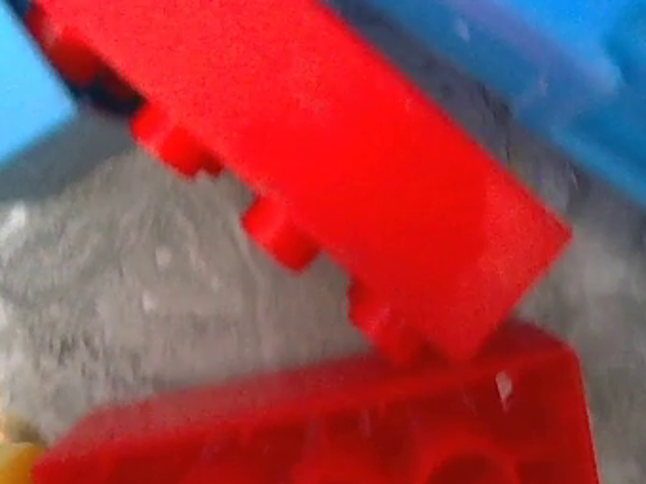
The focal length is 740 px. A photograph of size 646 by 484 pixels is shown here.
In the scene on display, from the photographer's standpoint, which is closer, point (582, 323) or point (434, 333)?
point (434, 333)

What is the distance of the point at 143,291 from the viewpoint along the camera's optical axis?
11.0 cm

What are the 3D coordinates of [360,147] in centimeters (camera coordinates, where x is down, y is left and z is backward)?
(-1.0, -0.4, -7.7)

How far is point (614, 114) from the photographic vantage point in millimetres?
68

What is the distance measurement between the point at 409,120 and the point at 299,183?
0.013 m

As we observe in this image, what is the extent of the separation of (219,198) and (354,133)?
0.037 metres

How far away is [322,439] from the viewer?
0.302 ft

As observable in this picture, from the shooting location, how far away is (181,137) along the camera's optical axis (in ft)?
0.259

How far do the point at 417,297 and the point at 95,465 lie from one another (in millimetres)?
45

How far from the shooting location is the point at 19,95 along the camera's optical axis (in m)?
0.077

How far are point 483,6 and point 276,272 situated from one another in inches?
2.36

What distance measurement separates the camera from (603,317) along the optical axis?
110 mm

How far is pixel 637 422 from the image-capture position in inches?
4.37

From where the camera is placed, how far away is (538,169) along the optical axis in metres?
0.108

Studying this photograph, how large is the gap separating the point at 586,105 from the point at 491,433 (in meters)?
0.044

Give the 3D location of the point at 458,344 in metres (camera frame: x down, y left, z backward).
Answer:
(0.011, -0.015, -0.079)

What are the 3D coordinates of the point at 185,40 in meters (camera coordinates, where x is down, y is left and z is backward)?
(-0.021, 0.014, -0.077)

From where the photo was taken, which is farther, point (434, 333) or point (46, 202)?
point (46, 202)

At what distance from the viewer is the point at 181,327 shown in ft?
0.362

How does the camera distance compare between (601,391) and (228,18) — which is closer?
(228,18)
